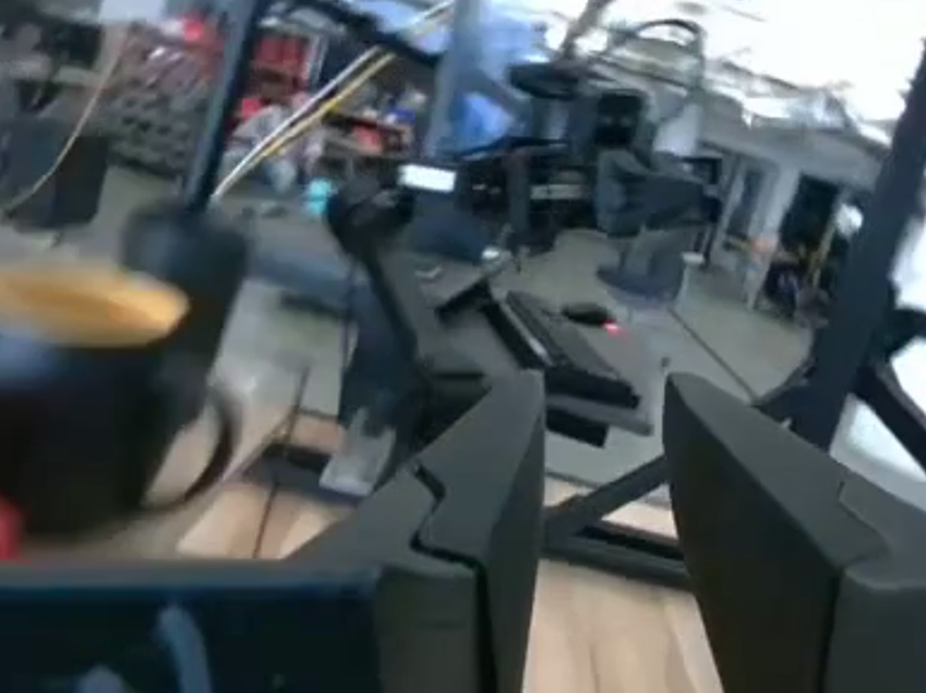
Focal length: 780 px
- the dark mug at (65,370) distance (gripper tips): 30.3 cm.
